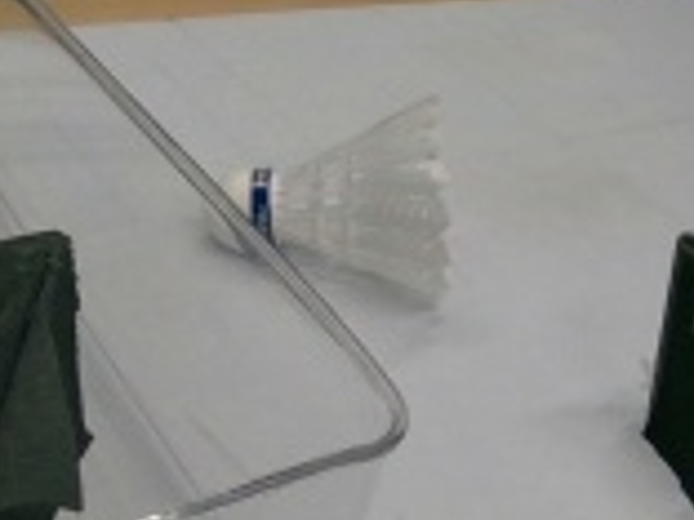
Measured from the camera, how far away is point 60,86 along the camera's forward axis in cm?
25.6

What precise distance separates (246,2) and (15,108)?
0.29 m

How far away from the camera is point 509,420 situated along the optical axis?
0.924 ft

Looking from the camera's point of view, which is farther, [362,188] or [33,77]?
[362,188]

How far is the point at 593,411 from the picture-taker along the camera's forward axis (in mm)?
294

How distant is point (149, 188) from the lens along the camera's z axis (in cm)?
22.5

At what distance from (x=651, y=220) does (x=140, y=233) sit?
25.0cm

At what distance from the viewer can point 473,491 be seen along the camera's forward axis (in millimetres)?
254

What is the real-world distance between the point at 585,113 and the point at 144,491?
332mm

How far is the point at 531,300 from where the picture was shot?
33.9cm

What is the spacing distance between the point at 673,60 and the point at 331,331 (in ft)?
1.52

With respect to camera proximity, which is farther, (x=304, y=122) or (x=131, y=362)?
(x=304, y=122)

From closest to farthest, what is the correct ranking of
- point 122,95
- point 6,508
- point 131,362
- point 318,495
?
point 6,508
point 318,495
point 122,95
point 131,362

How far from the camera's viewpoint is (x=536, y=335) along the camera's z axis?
0.32m

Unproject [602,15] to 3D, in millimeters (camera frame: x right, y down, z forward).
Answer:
(156, -148, 615)

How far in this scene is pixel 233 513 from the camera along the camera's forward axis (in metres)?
0.14

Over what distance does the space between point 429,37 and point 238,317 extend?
0.36 m

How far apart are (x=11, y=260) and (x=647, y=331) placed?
277mm

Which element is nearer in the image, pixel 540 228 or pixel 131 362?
pixel 131 362

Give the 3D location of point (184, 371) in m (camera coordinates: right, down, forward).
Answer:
(-0.039, 0.027, 0.228)

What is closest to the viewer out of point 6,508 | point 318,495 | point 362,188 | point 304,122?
point 6,508

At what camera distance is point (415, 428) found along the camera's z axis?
270mm

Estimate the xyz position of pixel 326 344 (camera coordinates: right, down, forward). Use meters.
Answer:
(-0.004, 0.015, 0.172)
